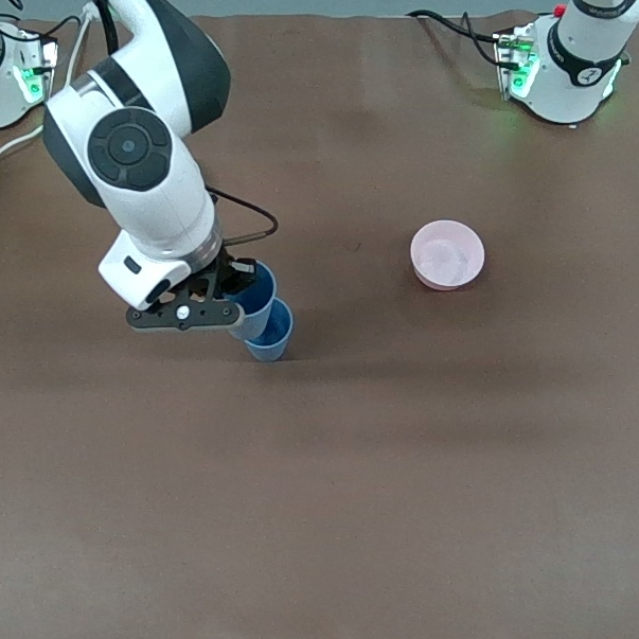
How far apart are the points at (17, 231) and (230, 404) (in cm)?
49.4
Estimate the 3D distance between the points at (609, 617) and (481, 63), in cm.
98.2
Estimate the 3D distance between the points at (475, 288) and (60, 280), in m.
0.70
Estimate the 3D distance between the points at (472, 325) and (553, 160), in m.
0.37
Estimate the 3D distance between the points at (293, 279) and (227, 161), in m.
0.26
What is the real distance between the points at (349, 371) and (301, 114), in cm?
50.0
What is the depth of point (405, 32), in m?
1.36
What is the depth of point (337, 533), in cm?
103.2
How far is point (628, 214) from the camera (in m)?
1.21
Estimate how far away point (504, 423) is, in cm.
108.4
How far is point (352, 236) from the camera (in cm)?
120.8
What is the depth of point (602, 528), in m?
1.03
